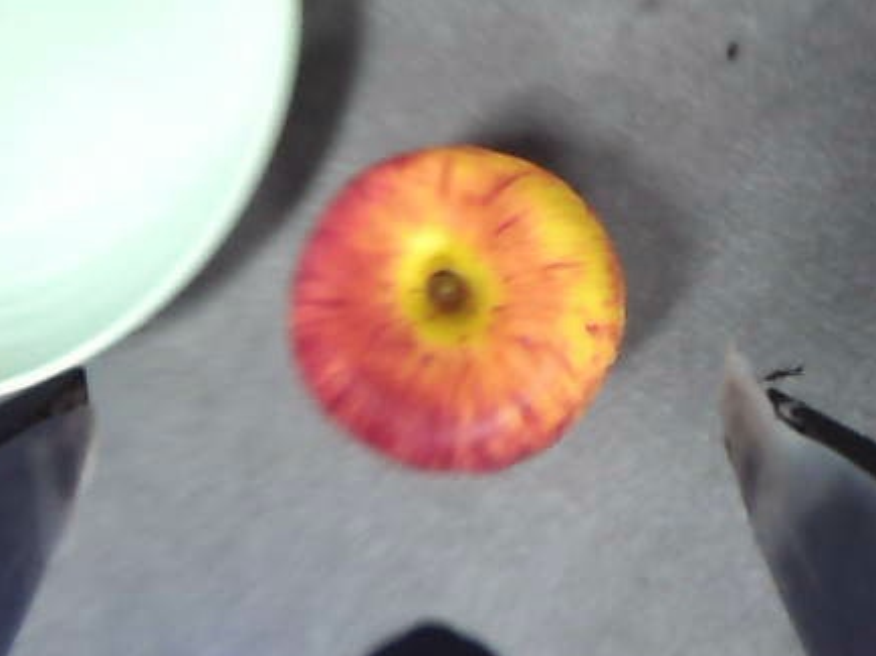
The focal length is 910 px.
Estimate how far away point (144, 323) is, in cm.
25.2
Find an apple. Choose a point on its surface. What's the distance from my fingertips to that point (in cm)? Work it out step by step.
Where the fingertips would meet: pixel (416, 394), depth ≈ 13.4 cm
Apple: pixel (457, 311), depth ≈ 18.4 cm
Forward = object depth - fingertip depth = 18.4 - 13.4 = 5.0 cm
Right of the fingertips ≈ 0.8 cm
Down from the fingertips ≈ -0.7 cm
Total distance = √(forward² + right² + down²) = √(5.0² + 0.8² + (-0.7)²) = 5.1 cm
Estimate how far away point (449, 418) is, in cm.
17.8
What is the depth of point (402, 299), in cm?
18.5
